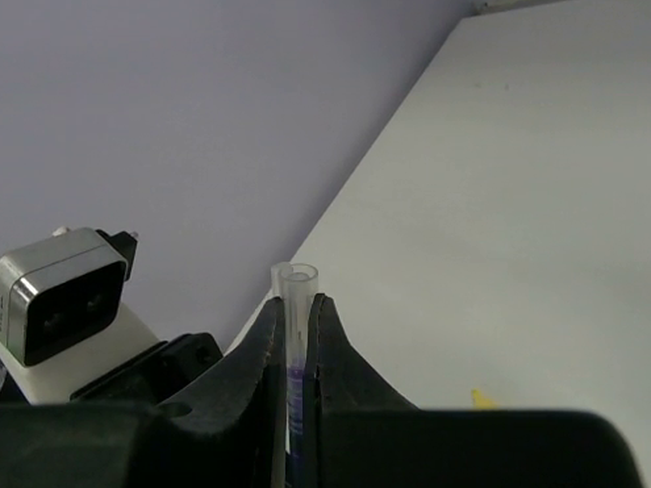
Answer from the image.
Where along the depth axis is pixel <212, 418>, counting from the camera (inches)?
Close to 3 in.

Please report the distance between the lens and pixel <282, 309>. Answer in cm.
About 14 cm from the camera.

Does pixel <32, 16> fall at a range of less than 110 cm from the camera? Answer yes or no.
Yes

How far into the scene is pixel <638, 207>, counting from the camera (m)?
Its depth is about 0.41 m.

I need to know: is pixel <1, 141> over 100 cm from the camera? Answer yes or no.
No

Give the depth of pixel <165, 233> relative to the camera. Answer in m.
Roughly 0.67 m.

